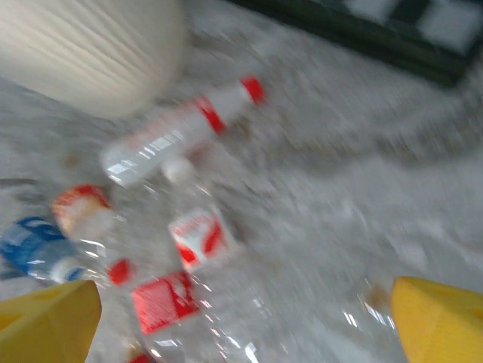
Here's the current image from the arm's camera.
**Give the straight-line distance between the red label located at (x=164, y=300) and the tool tip.
[A] 37.6 cm
[B] 22.9 cm**
B

**Gripper needs to go left or right to reach the black-and-white checkerboard located at (x=450, y=24)?
[A] left
[B] right**
B

**Compute the up-down displacement of the black-and-white checkerboard located at (x=450, y=24) from the gripper's pointing axis in the gripper's own frame.
[A] down: 8.8 cm
[B] up: 8.8 cm**
B

